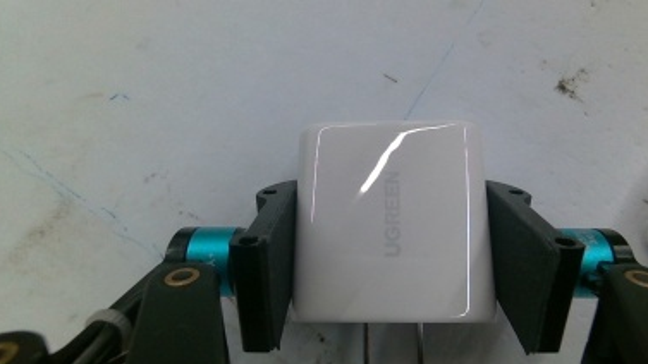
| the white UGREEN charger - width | 4.1 centimetres |
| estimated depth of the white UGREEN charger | 7.7 centimetres |
